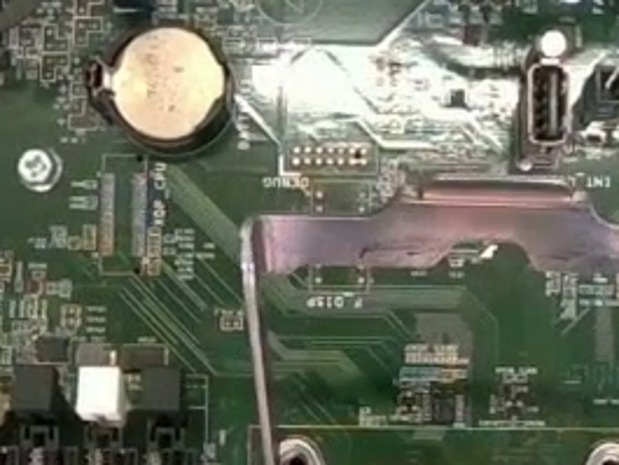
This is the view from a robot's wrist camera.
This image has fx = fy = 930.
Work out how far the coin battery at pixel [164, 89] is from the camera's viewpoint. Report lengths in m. That's 0.167 m.
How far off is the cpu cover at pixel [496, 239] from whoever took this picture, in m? I'd estimate 0.163 m.
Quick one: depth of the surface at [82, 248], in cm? Estimated at 17.0 cm.
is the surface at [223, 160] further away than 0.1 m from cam Yes
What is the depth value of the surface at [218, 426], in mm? Around 162 mm.
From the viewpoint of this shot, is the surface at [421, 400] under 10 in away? Yes
